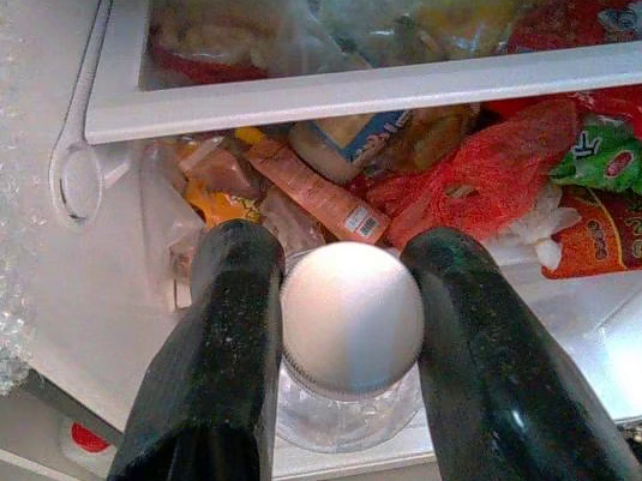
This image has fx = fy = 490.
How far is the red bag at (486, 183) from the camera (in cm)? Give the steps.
True size: about 18.3 cm
Edge pixels: (387, 234), (575, 138)
Size in pixels = sqrt((575 - 387)^2 + (234 - 138)^2) = 211 px
Distance = focal length * true size / size in pixels = 490 * 18.3 / 211 = 42.5 cm
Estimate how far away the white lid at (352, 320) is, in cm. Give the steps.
True size: about 2.7 cm
Edge pixels: (348, 242), (357, 396)
Size in pixels = sqrt((357 - 348)^2 + (396 - 242)^2) = 154 px
Distance = focal length * true size / size in pixels = 490 * 2.7 / 154 = 8.6 cm
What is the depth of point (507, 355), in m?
0.061
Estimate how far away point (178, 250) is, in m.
0.410
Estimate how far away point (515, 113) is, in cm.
43.0
